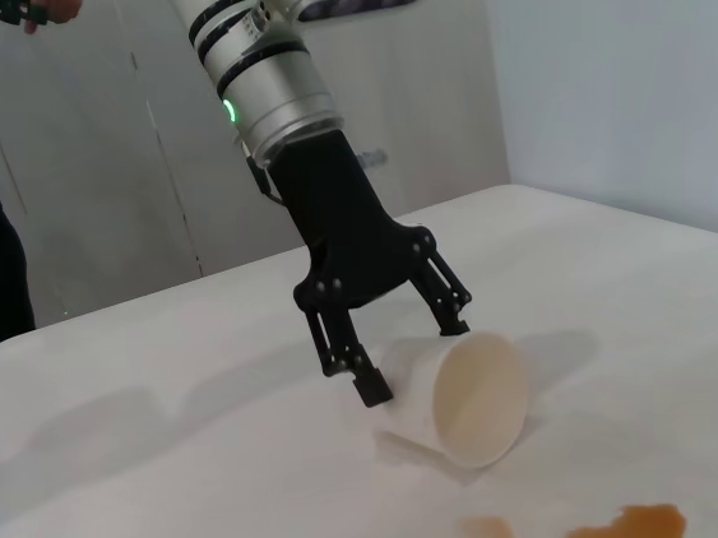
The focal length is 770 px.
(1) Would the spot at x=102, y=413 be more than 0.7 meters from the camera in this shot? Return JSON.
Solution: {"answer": false}
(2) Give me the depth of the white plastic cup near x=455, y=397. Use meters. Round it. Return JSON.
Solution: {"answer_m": 0.40}
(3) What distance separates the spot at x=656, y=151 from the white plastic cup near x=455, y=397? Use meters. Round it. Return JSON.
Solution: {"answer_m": 0.38}
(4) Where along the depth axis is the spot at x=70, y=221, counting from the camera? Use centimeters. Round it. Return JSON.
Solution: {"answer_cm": 169}
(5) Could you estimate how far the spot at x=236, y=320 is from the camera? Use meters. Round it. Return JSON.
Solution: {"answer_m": 0.67}
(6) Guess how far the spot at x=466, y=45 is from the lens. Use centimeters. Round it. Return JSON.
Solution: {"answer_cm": 109}
